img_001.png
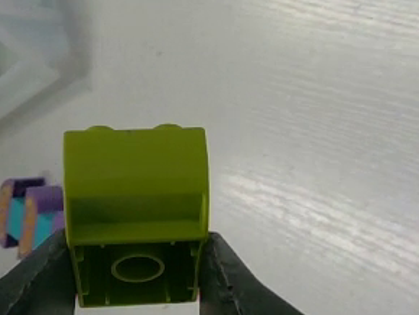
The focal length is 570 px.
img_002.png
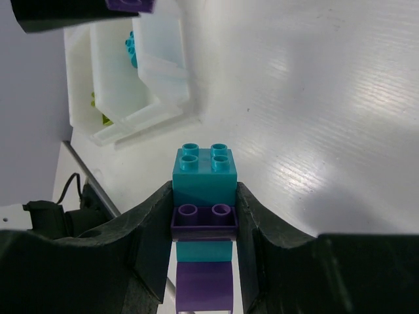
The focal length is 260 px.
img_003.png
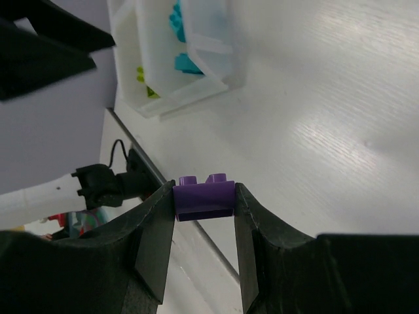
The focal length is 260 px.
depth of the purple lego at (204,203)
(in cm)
The depth is 13.2 cm.
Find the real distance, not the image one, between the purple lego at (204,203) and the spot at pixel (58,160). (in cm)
It comes to 79.0 cm.
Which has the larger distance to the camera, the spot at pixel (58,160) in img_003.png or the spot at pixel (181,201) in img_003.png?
The spot at pixel (58,160) in img_003.png is further.
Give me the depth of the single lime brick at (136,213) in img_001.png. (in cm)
12.5 cm.
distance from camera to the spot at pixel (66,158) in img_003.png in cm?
Roughly 78.2 cm.
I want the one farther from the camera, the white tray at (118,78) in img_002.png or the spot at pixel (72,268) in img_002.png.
I'd go with the white tray at (118,78) in img_002.png.
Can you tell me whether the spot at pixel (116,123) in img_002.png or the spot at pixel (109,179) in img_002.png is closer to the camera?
The closer one is the spot at pixel (116,123) in img_002.png.
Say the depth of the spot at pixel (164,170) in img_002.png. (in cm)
About 39.0 cm from the camera.
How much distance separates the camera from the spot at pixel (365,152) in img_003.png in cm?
The camera is 24.9 cm from the spot at pixel (365,152) in img_003.png.
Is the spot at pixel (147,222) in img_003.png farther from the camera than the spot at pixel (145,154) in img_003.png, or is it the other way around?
It would be the spot at pixel (145,154) in img_003.png.
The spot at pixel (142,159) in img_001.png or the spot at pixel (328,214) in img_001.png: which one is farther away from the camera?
The spot at pixel (328,214) in img_001.png is the more distant one.
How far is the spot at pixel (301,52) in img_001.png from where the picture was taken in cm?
Its depth is about 33.2 cm.
